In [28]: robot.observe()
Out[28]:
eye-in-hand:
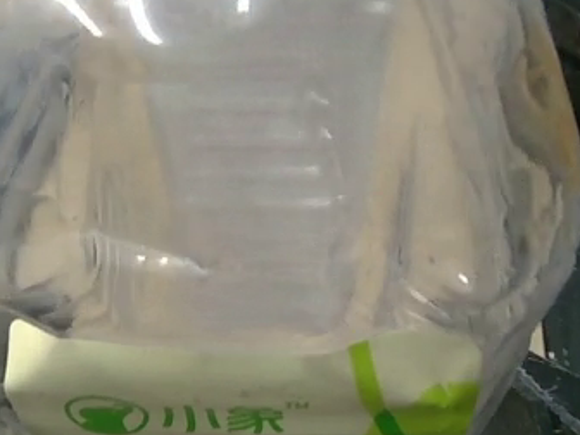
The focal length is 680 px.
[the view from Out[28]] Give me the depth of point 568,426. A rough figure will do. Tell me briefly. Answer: Looks like 8 cm.
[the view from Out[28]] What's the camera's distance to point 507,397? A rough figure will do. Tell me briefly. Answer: 10 cm from the camera.
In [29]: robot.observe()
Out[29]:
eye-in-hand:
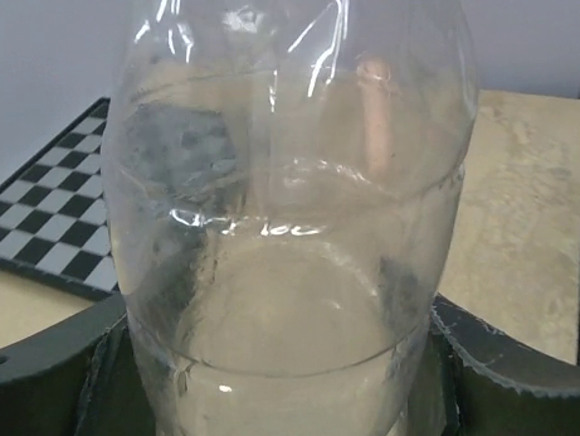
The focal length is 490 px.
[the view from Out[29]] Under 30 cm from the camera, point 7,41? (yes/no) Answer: no
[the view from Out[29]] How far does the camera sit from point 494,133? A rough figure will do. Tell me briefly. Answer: Around 60 cm.
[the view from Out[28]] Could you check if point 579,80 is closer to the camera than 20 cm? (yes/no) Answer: no
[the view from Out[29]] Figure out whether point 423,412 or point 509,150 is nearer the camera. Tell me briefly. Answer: Point 423,412 is closest.
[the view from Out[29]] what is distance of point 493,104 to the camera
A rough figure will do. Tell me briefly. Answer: 63 cm, roughly.
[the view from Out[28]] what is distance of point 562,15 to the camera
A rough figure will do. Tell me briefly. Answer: Maybe 39 cm.
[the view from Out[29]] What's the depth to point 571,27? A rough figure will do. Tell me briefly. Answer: The depth is 58 cm.
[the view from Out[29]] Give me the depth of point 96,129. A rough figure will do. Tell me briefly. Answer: 72 cm, roughly.
